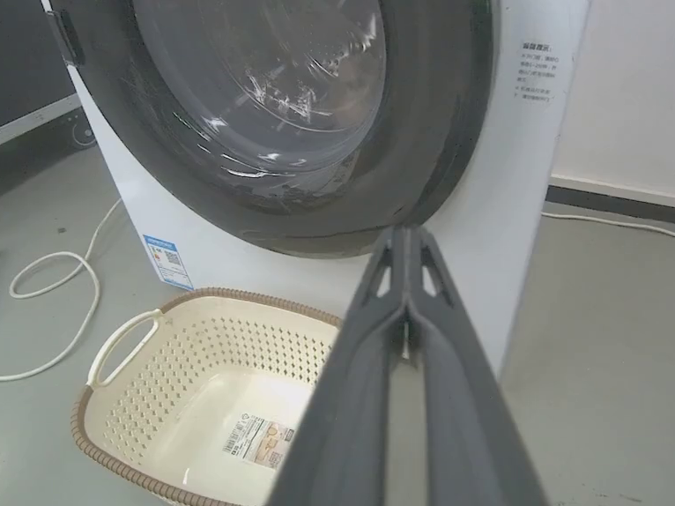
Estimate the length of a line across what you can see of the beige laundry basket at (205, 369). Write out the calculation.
True size ≈ 24.7 cm
Edges: (153, 492), (239, 292)
Size in the image = √((239 − 153)² + (492 − 292)²) = 218 px
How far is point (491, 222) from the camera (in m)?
0.450
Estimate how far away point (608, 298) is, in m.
0.783
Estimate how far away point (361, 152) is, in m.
0.425
